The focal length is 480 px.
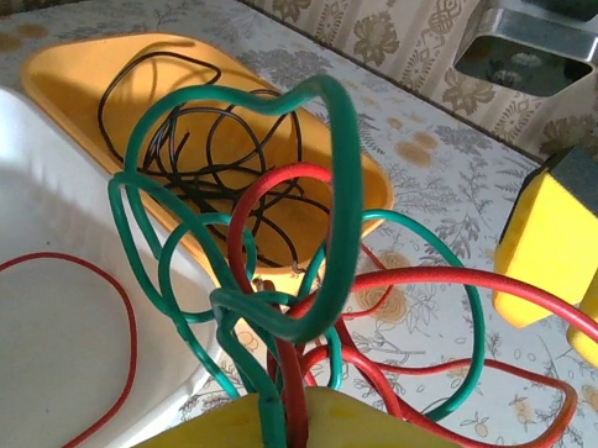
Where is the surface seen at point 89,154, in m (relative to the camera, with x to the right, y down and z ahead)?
(-0.114, -0.038, 0.259)

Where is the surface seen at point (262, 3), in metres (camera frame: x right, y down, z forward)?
(-0.055, -0.329, 0.722)

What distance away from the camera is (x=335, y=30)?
2.257 ft

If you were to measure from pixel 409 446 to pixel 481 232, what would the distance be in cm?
40.0

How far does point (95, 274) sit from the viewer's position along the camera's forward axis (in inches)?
10.83

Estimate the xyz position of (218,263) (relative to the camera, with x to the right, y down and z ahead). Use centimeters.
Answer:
(-1.8, 0.9, 10.3)

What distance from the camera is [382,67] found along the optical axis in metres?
0.68

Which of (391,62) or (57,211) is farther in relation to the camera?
(391,62)

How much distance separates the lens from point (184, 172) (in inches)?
14.49

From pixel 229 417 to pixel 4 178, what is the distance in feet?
0.96

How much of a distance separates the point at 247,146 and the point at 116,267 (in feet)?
0.57

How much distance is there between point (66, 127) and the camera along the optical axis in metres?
0.27

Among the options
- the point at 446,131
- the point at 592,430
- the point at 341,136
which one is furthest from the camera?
the point at 446,131

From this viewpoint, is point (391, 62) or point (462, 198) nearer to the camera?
point (462, 198)

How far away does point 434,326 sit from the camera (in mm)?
338

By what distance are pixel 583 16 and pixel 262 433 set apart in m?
0.16

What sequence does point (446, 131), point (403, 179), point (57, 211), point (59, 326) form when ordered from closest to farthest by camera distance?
point (59, 326) → point (57, 211) → point (403, 179) → point (446, 131)

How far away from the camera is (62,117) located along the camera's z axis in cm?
27.3

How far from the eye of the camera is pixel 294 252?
32.8cm

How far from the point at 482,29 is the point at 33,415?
0.805ft

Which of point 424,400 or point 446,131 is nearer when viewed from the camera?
point 424,400

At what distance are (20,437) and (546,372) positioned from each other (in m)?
0.33

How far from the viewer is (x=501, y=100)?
2.050ft
